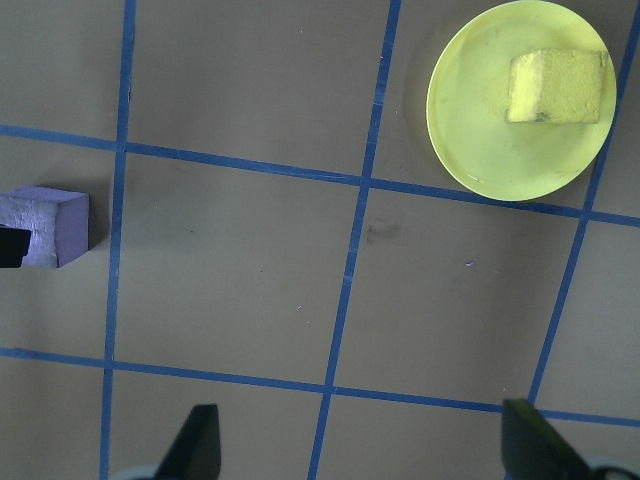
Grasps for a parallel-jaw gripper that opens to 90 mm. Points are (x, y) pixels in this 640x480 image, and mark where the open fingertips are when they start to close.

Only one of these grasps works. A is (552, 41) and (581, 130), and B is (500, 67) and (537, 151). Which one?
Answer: A

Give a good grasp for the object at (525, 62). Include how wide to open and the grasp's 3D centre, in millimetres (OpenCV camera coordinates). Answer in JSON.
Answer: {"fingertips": [[524, 132], [566, 43]], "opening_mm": 84, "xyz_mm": [202, -138, 422]}

